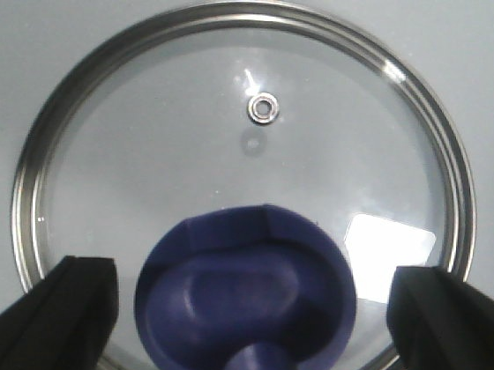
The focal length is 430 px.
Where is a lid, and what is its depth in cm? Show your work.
Location: (216, 106)
Opposite edges: (12, 211), (473, 211)
Span in pixels = 473 - 12 = 461 px
Actual span ≈ 17.7 cm
Depth = focal length · actual span / span in pixels = 430 · 17.7 / 461 = 16.5 cm
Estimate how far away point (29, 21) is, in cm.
15.4
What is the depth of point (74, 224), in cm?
17.3
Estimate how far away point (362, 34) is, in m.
0.153
